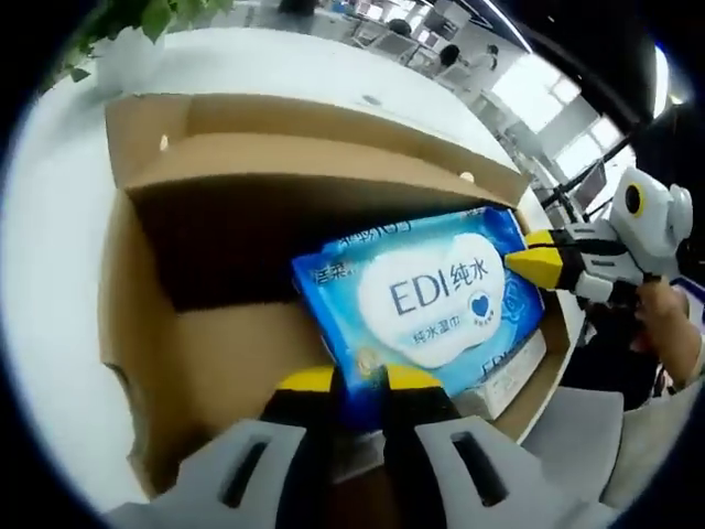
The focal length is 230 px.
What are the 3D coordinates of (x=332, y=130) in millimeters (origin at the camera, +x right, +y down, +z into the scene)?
(-30, -139, 216)

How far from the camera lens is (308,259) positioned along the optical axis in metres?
0.119

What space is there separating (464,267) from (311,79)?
402 mm

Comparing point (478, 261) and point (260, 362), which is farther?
point (478, 261)

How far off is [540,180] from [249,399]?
2.519m

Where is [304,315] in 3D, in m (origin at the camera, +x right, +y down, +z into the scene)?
(-0.037, 0.035, 0.148)

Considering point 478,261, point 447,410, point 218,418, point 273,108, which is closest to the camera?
point 447,410

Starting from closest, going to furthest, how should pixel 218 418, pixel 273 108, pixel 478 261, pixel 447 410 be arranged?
pixel 447 410 < pixel 218 418 < pixel 478 261 < pixel 273 108

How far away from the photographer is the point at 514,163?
1.966m

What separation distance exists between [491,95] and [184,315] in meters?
5.545

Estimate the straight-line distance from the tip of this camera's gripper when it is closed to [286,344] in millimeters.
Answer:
45

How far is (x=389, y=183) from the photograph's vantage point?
10.8 centimetres

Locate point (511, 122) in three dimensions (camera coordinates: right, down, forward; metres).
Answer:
(2.983, -2.767, 3.272)

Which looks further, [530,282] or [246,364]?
[530,282]

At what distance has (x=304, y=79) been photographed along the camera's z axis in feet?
1.005

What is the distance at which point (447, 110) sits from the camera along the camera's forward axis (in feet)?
1.947

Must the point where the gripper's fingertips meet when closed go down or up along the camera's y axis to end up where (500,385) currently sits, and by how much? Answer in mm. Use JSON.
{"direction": "down", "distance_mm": 30}

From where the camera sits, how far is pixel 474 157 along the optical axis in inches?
9.39

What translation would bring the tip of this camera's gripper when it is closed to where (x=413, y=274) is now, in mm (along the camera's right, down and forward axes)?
(33, -44, 7)

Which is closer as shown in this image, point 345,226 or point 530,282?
point 345,226

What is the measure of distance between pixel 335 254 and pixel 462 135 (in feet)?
1.936

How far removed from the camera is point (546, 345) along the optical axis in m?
0.165

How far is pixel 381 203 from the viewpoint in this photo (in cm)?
12.1

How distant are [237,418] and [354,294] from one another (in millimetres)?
103

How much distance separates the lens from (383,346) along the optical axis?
0.115 meters

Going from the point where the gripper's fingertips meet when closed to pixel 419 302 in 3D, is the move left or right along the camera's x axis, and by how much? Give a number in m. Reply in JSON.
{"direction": "right", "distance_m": 0.035}

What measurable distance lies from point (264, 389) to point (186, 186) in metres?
0.116
